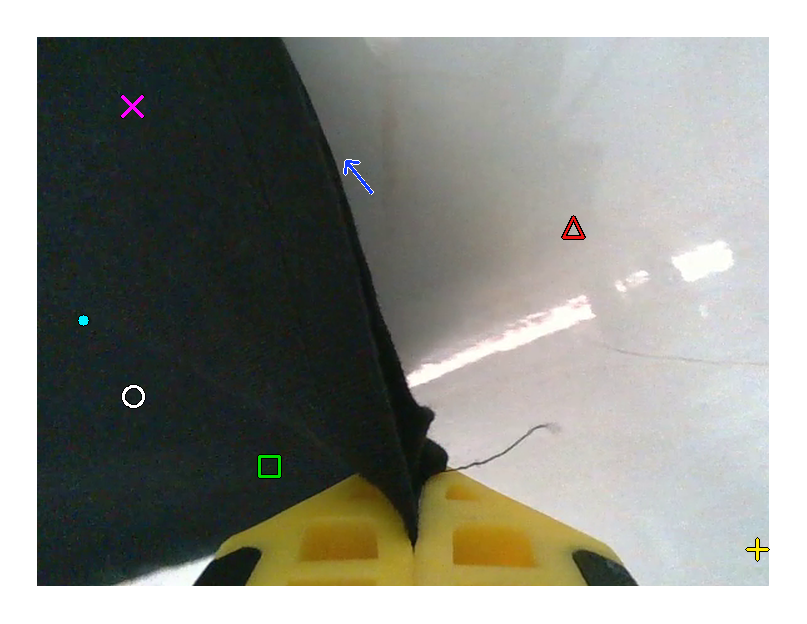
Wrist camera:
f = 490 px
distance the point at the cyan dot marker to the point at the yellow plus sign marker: 210 mm
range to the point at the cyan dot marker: 137 mm
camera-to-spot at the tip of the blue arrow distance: 112 mm
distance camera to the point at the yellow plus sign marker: 147 mm
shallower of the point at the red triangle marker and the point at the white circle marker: the point at the red triangle marker
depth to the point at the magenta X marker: 110 mm
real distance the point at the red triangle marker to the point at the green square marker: 114 mm
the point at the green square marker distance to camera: 154 mm
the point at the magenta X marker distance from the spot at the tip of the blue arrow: 49 mm
